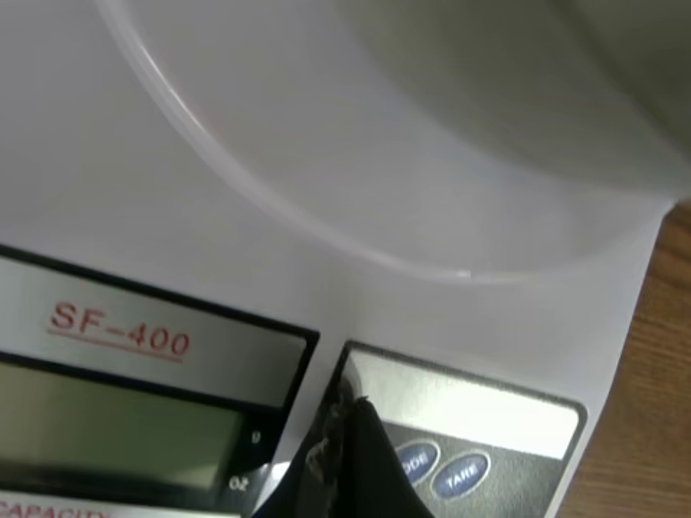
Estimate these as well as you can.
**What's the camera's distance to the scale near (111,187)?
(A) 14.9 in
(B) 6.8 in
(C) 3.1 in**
C

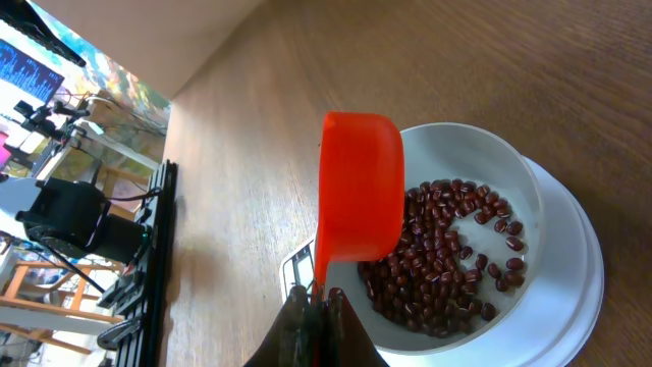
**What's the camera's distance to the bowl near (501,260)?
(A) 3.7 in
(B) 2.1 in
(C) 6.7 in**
C

